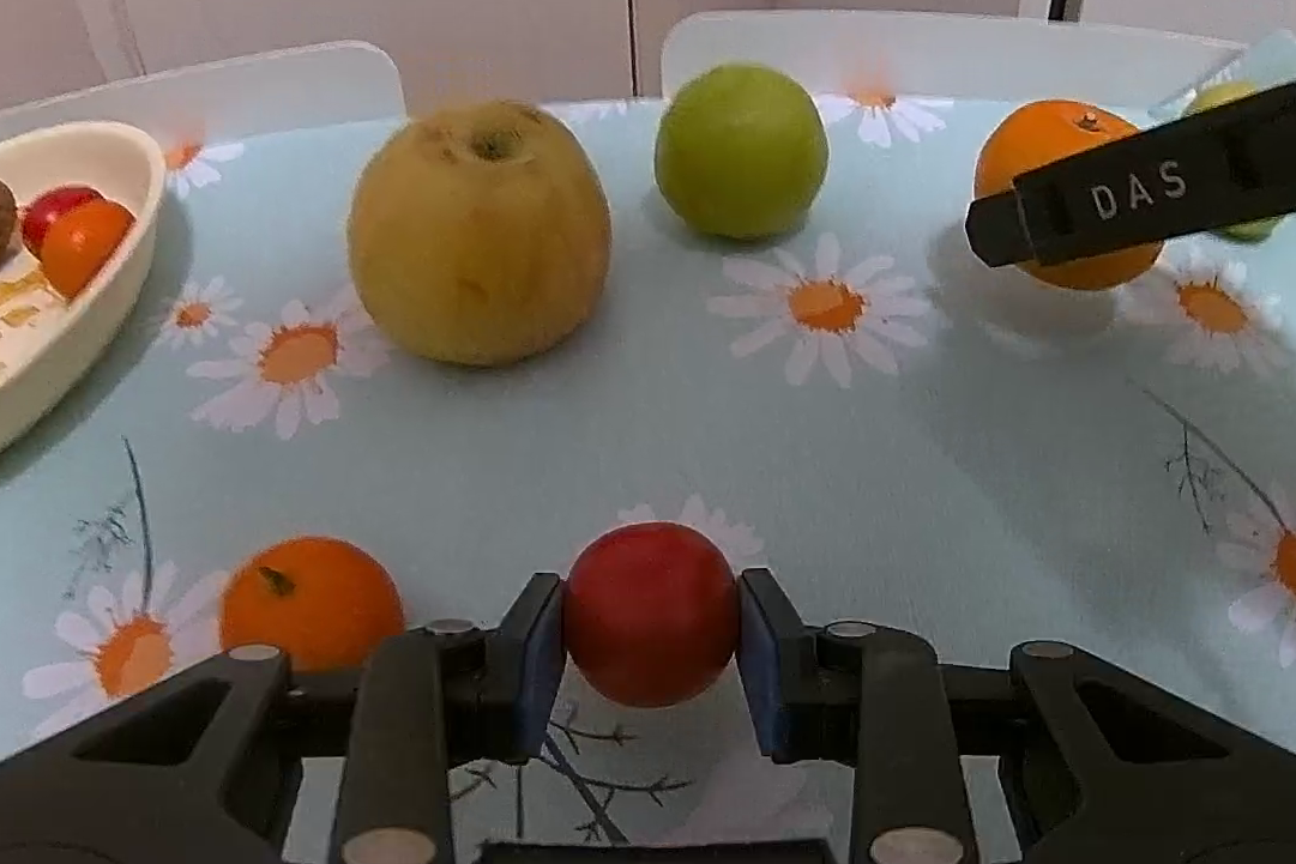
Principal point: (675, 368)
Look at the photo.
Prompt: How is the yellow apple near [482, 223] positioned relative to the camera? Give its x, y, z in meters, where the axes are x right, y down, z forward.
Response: (-0.040, -0.039, 0.205)

